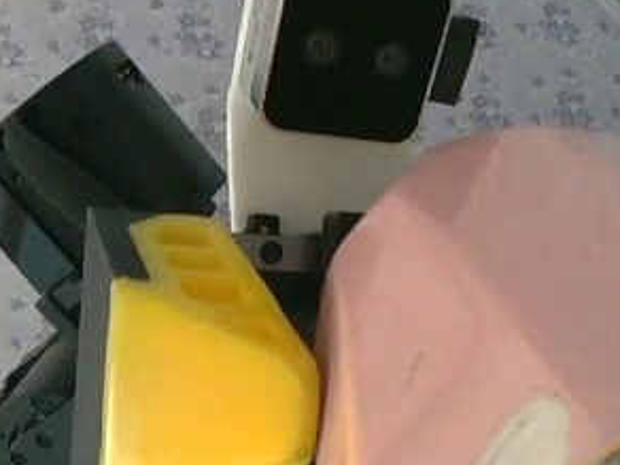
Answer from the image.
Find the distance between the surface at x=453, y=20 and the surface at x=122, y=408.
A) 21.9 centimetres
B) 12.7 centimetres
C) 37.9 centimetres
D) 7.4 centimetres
B
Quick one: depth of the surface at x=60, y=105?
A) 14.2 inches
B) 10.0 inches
B
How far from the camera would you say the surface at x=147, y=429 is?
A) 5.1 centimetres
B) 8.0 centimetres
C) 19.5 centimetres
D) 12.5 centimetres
D
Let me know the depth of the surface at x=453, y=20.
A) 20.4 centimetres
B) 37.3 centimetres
A
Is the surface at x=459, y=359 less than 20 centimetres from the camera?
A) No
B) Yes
B
